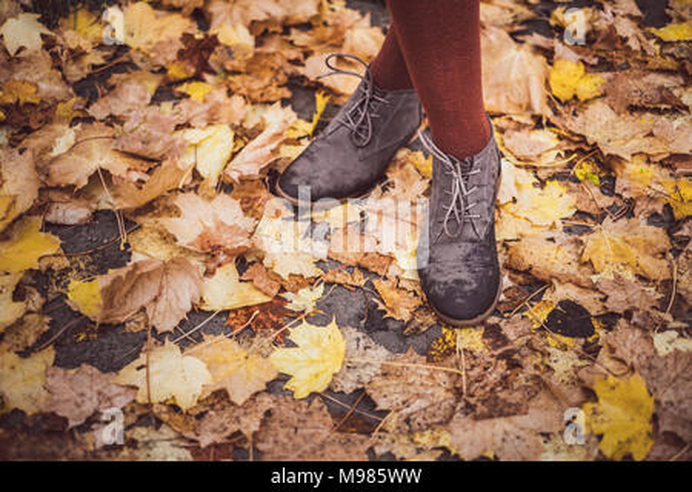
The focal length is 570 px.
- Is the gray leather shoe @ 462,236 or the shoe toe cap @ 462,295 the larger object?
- the gray leather shoe
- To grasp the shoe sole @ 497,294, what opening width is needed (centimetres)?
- 8.4 cm
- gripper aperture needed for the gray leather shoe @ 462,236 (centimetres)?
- 8.9 cm
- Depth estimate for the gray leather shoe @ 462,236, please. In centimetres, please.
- 70.3 cm
